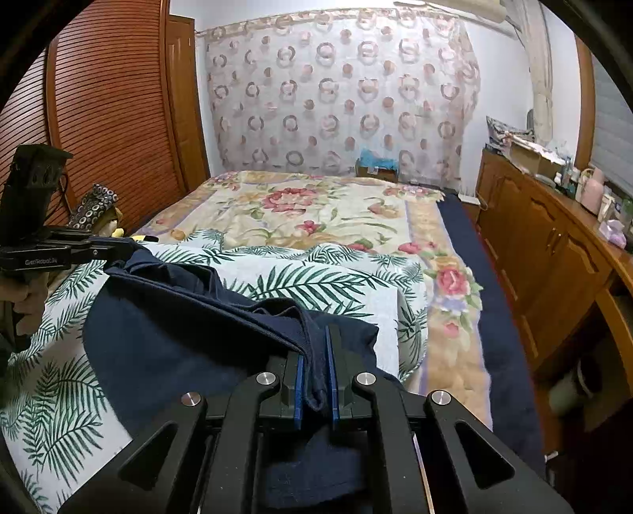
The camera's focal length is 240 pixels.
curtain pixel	(337,90)
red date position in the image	No red date in this image.
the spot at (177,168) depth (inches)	44.7
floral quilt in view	Yes.
